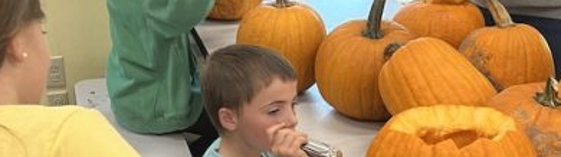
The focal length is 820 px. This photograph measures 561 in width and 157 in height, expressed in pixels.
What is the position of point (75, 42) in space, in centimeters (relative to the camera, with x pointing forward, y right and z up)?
(266, -65, 11)

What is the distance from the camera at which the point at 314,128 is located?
1.49m

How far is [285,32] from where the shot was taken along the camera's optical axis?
5.32 ft

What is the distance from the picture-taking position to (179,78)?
1.85 m

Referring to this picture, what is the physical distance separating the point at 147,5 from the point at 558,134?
93 cm

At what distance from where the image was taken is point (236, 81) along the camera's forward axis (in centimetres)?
124

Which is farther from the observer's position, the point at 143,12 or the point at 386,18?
the point at 386,18

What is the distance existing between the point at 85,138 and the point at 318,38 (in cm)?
91

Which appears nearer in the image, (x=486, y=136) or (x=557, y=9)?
(x=486, y=136)

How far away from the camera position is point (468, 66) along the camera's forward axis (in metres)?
1.26

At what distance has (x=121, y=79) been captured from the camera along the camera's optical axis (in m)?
1.89

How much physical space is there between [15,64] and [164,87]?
1.03 metres

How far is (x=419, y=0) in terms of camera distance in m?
1.67

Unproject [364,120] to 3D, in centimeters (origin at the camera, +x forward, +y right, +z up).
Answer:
(151, 16, -8)

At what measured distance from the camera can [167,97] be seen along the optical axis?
6.07ft

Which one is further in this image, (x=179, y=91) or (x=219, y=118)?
(x=179, y=91)

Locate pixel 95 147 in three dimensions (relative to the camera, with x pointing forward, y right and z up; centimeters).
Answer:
(78, -17, -6)

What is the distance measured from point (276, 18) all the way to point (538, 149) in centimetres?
74

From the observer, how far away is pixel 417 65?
4.15ft

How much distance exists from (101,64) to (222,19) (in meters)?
0.68

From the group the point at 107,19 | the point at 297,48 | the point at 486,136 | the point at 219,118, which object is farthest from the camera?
the point at 107,19

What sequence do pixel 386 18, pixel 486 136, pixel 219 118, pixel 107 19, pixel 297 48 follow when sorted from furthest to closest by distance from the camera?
pixel 107 19 → pixel 386 18 → pixel 297 48 → pixel 219 118 → pixel 486 136

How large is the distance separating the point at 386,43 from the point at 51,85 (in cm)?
154
